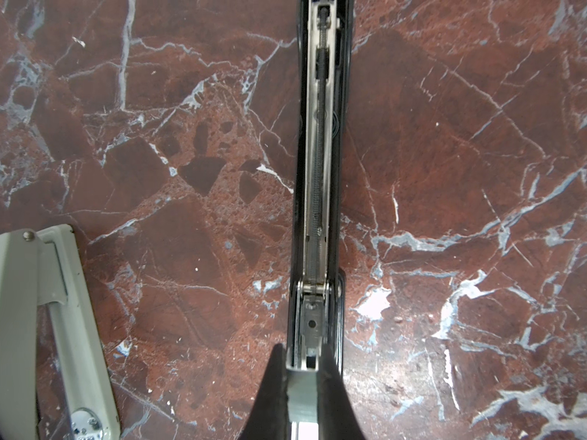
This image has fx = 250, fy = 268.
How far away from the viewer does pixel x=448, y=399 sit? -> about 0.13 m
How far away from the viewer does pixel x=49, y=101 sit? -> about 0.19 m
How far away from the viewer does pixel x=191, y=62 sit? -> about 0.16 m
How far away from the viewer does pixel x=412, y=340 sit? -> about 0.14 m
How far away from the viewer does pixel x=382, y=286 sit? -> about 0.14 m
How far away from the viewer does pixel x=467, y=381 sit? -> about 0.13 m
